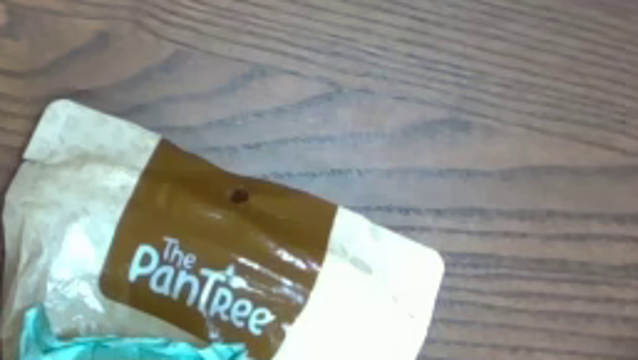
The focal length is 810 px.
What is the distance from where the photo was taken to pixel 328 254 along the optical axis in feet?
0.93

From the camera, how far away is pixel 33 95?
292mm

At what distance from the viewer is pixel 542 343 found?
33.8 centimetres

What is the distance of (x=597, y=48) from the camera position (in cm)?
35.5

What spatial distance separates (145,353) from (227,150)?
9.6 centimetres

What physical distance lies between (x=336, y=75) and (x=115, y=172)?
9.9cm

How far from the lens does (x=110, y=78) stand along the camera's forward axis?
30.1 cm

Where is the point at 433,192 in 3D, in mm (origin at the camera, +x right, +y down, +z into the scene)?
(42, 5, 332)

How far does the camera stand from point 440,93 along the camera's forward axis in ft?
1.10

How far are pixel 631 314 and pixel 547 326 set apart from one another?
0.04 metres

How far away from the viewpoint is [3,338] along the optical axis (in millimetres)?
260

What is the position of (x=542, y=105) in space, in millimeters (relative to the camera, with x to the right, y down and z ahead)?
(86, -29, 347)

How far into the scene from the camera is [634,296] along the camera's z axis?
35.0cm

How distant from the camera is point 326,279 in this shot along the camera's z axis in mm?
280

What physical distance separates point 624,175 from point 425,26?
0.328 ft

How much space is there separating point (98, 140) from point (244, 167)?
2.32 inches

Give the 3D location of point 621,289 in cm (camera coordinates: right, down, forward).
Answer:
(11.7, 4.4, 34.9)
